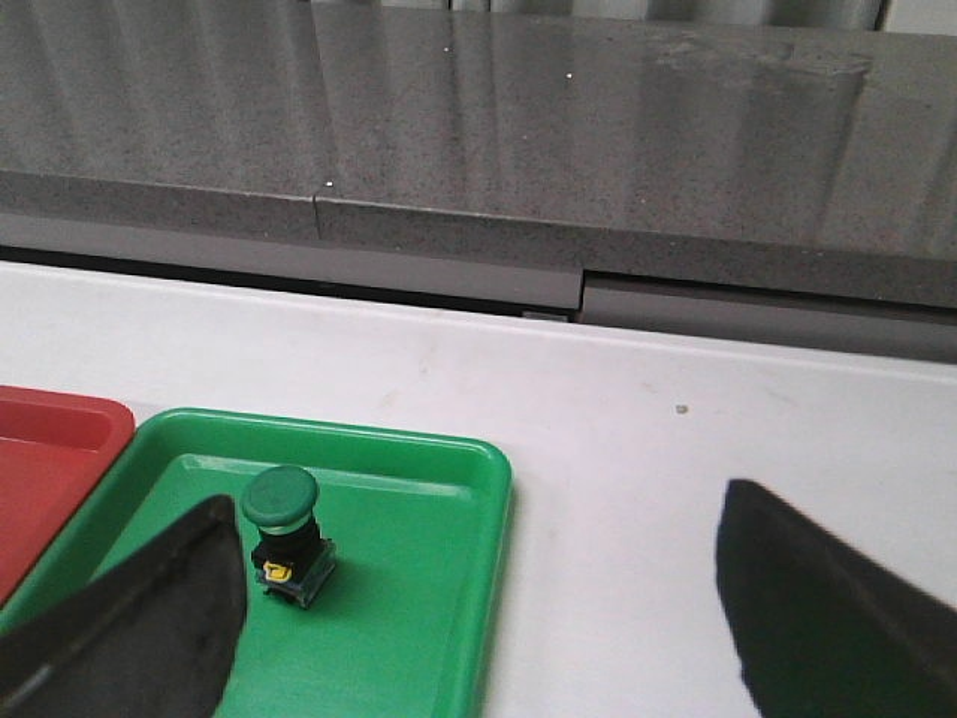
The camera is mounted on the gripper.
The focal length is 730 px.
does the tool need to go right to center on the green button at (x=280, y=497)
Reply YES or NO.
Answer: NO
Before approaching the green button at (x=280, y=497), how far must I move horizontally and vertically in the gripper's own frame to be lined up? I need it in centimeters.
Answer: 10.1 centimeters to the left, 13.3 centimeters down
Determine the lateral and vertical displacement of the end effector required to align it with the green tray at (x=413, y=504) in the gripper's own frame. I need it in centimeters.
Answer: 4.1 centimeters to the left, 18.8 centimeters down
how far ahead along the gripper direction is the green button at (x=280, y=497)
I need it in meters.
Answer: approx. 0.224 meters
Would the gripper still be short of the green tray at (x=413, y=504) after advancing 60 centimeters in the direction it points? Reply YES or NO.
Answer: NO
